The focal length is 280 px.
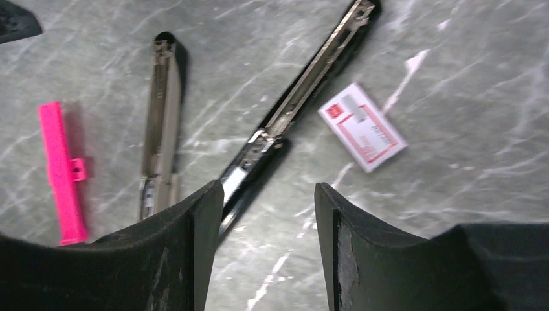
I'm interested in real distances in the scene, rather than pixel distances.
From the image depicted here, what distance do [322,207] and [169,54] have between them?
0.738ft

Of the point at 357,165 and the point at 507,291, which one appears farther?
the point at 357,165

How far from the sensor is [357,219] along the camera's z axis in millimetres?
90

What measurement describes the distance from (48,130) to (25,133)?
0.076 metres

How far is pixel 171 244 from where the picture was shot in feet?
0.262

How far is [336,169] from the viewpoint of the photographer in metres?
0.249

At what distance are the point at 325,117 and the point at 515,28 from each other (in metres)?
0.163

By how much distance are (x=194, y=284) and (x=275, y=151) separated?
0.162 metres

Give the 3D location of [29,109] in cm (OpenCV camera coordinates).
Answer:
(-31.4, -5.6, 34.9)

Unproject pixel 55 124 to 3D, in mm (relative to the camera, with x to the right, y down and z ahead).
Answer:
(-247, -32, 307)

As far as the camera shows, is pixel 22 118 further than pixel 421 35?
Yes

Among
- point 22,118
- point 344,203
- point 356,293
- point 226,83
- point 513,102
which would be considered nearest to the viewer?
point 356,293

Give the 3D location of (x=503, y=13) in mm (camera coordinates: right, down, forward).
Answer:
(179, -112, 222)

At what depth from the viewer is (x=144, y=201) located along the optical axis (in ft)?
0.881

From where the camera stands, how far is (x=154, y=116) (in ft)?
0.893

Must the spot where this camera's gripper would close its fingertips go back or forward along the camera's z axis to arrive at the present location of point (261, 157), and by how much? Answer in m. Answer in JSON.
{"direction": "forward", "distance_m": 0.088}

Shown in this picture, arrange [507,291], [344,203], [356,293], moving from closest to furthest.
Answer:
[507,291] → [356,293] → [344,203]

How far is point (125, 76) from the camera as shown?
1.029 feet

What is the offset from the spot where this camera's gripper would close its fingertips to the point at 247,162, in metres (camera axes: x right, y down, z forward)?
(-0.021, -0.011, 0.090)

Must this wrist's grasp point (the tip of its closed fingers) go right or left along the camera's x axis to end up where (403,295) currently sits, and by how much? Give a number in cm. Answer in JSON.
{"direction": "right", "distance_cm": 2.9}

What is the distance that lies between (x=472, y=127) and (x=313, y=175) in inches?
5.28

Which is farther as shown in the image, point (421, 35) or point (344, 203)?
point (421, 35)

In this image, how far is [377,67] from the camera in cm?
24.5

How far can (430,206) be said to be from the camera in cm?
22.8

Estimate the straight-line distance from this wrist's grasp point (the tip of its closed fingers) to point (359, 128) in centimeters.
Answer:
11.9

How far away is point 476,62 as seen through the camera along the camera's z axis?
0.225 meters

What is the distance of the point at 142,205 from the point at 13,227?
0.218 metres
